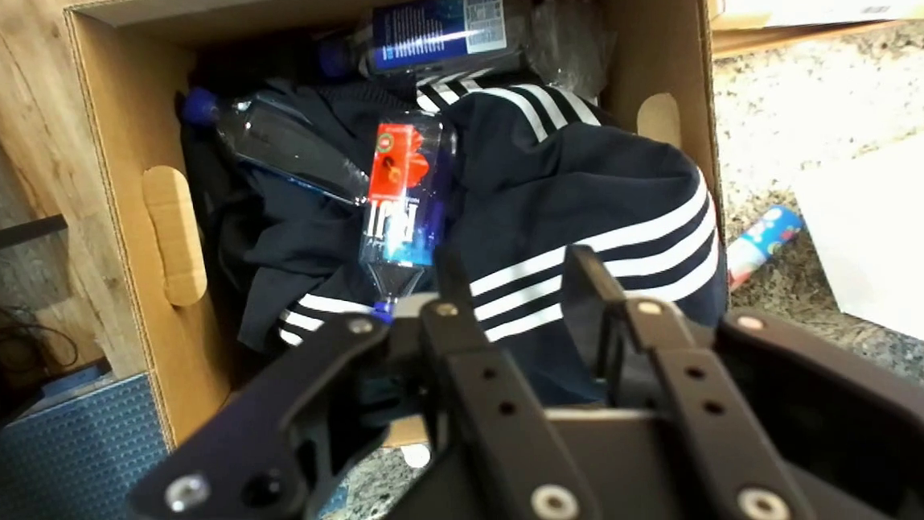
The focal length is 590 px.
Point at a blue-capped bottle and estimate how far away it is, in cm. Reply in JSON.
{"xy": [414, 153], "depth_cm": 46.6}
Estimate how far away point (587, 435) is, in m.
0.094
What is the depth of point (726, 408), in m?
0.091
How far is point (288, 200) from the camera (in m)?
0.508
